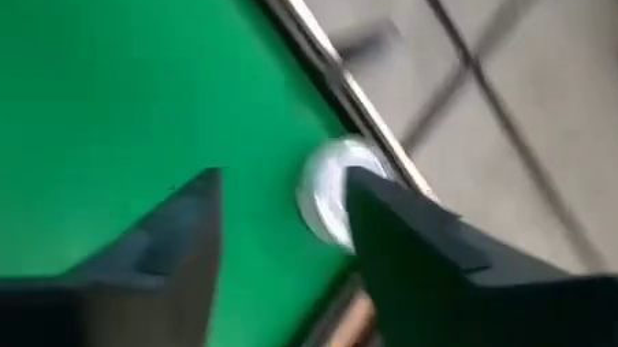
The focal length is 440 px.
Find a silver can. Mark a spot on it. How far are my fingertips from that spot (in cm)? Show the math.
Where the fingertips would meet: at (292, 183), depth ≈ 10.9 cm
Silver can: at (327, 191), depth ≈ 36.2 cm
Ahead = object depth − fingertip depth = 36.2 − 10.9 = 25.3 cm
Right of the fingertips ≈ 5.3 cm
Down from the fingertips ≈ 5.0 cm
Total distance = √(ahead² + right² + down²) = √(25.3² + 5.3² + 5.0²) = 26.3 cm
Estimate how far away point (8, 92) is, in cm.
28.6
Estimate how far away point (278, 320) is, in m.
0.355
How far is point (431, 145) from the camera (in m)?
1.578
